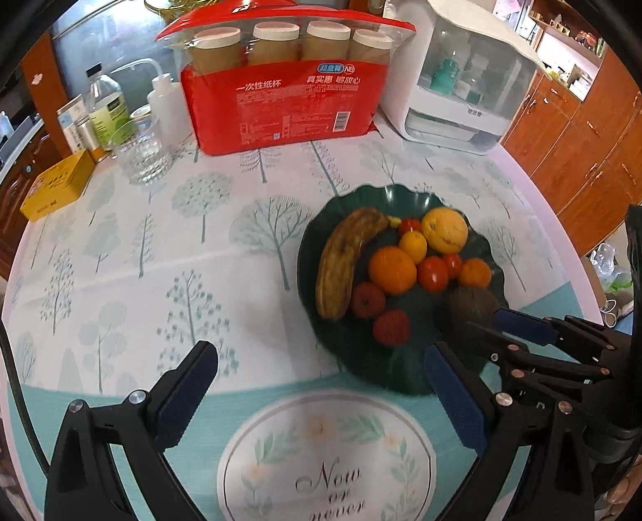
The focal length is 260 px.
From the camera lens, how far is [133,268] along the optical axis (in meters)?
0.238

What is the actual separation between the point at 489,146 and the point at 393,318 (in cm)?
46.2

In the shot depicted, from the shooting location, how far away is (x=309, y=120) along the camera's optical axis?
0.332 m

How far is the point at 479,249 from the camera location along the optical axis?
27.1 centimetres

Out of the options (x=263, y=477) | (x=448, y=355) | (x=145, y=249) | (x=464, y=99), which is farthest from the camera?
(x=464, y=99)

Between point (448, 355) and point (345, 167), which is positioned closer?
point (448, 355)

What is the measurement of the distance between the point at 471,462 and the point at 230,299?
308 mm

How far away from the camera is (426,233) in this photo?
10.45 inches

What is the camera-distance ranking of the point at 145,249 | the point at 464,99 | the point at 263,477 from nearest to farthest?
the point at 263,477
the point at 145,249
the point at 464,99

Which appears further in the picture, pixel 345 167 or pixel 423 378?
pixel 345 167

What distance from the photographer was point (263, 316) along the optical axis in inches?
9.07

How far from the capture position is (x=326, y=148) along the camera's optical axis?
1.204 ft

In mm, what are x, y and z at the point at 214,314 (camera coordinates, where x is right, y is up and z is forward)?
(-102, -51, 225)

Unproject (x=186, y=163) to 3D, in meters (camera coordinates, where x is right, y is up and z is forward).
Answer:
(-0.203, 0.150, 0.329)

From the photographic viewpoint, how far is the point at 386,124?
1.407 feet

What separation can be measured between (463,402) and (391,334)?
13.6cm

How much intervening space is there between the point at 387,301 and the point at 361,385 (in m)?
0.085

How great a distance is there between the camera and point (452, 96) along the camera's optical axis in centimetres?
32.9

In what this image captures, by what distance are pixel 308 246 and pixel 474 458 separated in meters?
0.290

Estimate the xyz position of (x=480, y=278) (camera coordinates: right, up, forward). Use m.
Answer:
(0.171, -0.018, 0.234)

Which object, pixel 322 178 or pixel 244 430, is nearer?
pixel 244 430

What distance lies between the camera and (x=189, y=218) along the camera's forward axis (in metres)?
0.278

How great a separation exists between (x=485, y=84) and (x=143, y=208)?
578 mm
